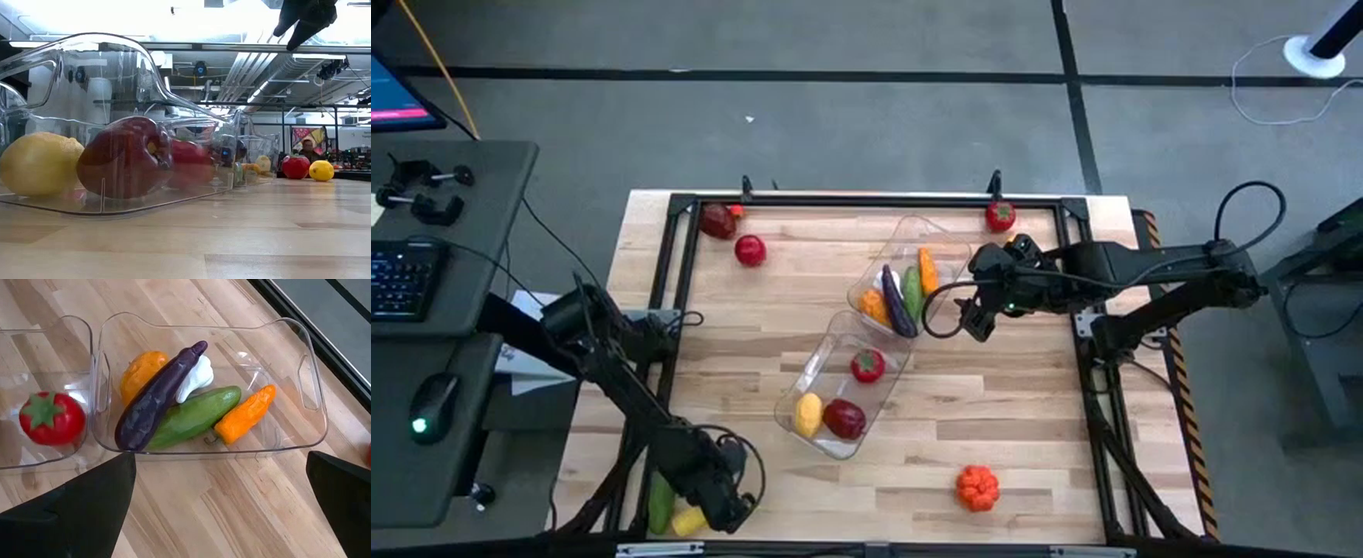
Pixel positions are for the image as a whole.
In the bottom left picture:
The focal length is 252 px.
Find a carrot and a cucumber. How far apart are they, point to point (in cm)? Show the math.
Carrot: pixel (248, 414), depth ≈ 34.8 cm
Cucumber: pixel (198, 414), depth ≈ 33.4 cm
Gap in the image plane ≈ 6.9 cm
Depth gap = 34.8 - 33.4 = 1.4 cm
Distance = √(gap in the image plane² + depth gap²) = √(6.9² + 1.4²) = 7.0 cm
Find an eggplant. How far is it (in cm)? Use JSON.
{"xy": [155, 399], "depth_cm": 29.3}
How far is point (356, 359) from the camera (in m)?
1.510
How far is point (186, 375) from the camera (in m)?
0.314
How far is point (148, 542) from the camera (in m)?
0.316
